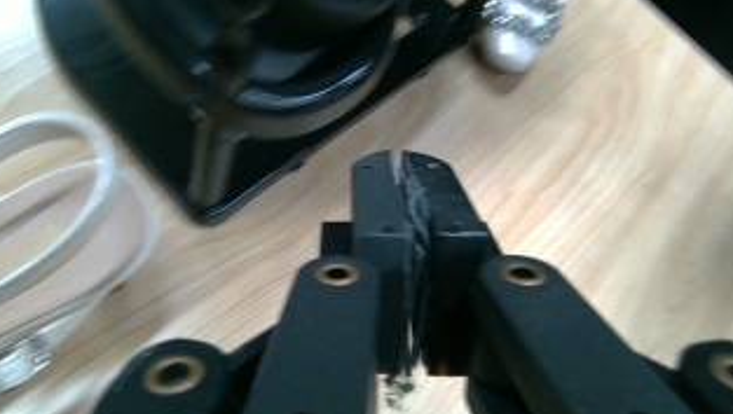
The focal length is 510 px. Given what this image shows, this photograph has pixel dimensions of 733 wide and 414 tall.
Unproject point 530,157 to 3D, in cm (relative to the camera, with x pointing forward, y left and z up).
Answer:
(36.7, -11.7, 3.6)

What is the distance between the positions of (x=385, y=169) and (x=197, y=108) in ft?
0.32

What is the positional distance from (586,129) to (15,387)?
1.304ft

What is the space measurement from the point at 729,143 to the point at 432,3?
0.31 meters

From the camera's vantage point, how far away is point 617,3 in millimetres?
509

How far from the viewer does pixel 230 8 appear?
0.479 ft

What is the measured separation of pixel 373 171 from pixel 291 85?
8.9cm

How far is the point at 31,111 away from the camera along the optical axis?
0.25 m

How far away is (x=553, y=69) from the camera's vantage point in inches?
16.66

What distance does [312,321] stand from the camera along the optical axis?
0.213ft

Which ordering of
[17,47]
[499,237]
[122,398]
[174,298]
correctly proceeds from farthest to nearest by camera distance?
[499,237] → [17,47] → [174,298] → [122,398]

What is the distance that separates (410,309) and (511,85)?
1.132 feet

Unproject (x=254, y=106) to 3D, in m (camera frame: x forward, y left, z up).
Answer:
(0.179, 0.040, 0.036)

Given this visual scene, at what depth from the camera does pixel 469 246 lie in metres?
0.08

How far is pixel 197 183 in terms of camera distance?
0.23 metres

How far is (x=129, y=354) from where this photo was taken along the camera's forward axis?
0.22 meters

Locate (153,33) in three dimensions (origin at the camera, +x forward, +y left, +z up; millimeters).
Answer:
(160, 69, 56)

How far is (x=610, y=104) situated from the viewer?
430 mm

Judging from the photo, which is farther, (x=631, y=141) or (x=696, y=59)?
(x=696, y=59)

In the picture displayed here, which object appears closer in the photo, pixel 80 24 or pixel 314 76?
pixel 314 76

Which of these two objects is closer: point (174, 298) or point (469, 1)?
point (174, 298)

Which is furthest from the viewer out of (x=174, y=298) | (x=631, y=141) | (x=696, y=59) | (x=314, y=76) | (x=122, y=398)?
(x=696, y=59)

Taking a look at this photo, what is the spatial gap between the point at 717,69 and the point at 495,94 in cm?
29.7
